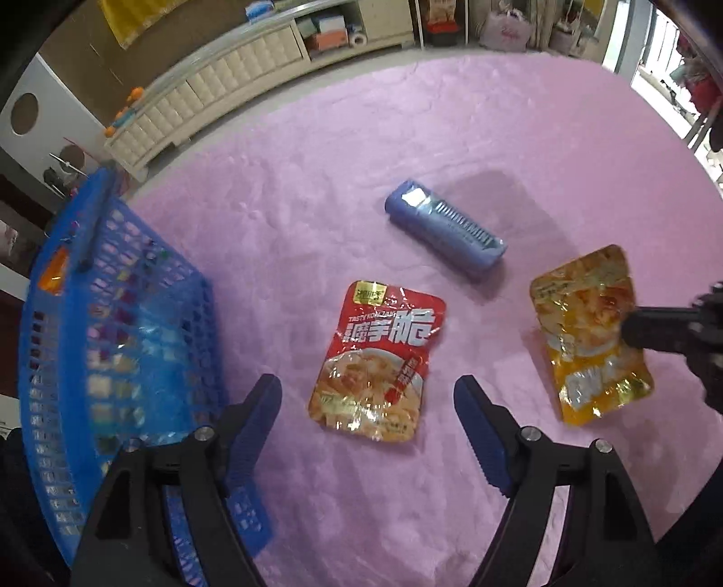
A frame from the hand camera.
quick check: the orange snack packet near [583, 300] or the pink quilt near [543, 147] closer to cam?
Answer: the orange snack packet
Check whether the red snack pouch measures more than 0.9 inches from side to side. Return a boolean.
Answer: true
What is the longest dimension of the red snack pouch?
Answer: 3.2 inches
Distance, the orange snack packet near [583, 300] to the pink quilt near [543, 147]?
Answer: 5.7 inches
